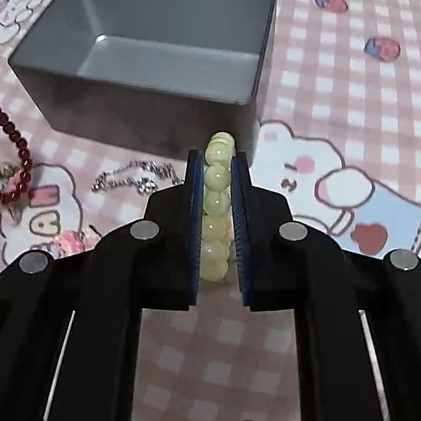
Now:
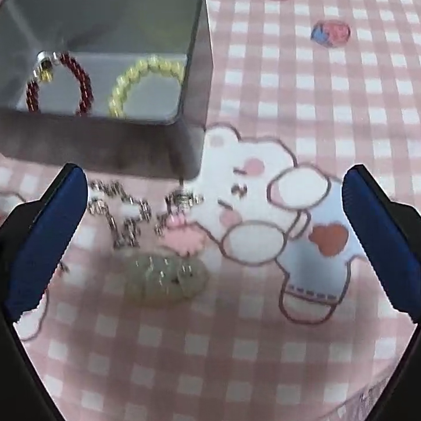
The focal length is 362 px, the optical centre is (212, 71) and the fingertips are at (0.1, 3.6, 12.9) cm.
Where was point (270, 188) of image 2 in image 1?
[318, 185]
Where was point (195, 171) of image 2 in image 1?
[250, 161]
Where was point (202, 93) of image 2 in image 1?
[263, 88]
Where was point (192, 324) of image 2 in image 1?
[229, 312]
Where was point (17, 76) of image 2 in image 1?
[79, 50]
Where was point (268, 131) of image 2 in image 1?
[320, 132]
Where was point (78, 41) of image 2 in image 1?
[140, 26]
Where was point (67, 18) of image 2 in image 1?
[133, 3]
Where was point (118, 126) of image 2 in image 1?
[182, 107]
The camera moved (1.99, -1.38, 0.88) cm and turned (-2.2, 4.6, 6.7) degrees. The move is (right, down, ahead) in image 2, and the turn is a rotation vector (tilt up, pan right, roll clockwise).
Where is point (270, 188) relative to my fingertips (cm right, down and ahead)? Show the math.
In image 1: (318, 185)
Lens distortion: large, but it mostly cancels out here
Without the rotation = (318, 185) rotated by (2.2, -4.6, -6.7) degrees = (298, 157)
Disparity in y = 157 − 188 = -31 px
Pixels from centre = 157 − 71 = 86 px
Depth = (focal length × move down − pixels from centre × move ahead) / disparity = (362 × (-1.38) − 86 × 0.88) / (-31) = (-499.56 − 75.68) / (-31) = -575.24 / (-31) = 18.6 cm
Right of the camera ≈ 3.1 cm
Down from the camera ≈ 6.3 cm
From the fingertips = (right, down, depth) − fingertips = (3.1, 6.3, 18.6) − (0.1, 3.6, 12.9) = (3.0, 2.7, 5.7) cm
Between the fingers? no
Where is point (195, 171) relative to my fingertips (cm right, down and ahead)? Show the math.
In image 1: (250, 161)
Lens distortion: small
Without the rotation = (250, 161) rotated by (2.2, -4.6, -6.7) degrees = (230, 143)
Disparity in x = 230 − 195 = 35 px
Pixels from centre = 230 − 212 = 18 px
Depth = (focal length × move right − pixels from centre × move ahead) / disparity = (362 × 1.99 − 18 × 0.88) / 35 = (720.38 − 15.84) / 35 = 704.54 / 35 = 20.1 cm
Right of the camera ≈ -0.9 cm
Down from the camera ≈ 5.7 cm
From the fingertips = (right, down, depth) − fingertips = (-0.9, 5.7, 20.1) − (0.1, 3.6, 12.9) = (-1.0, 2.1, 7.2) cm
Between the fingers? no
